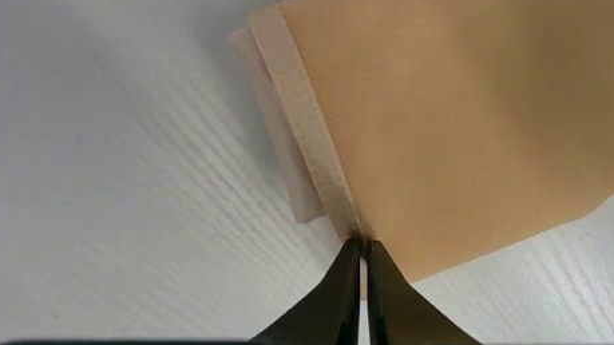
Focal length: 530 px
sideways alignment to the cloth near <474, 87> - right by 0.03 m
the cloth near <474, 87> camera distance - 0.15 m
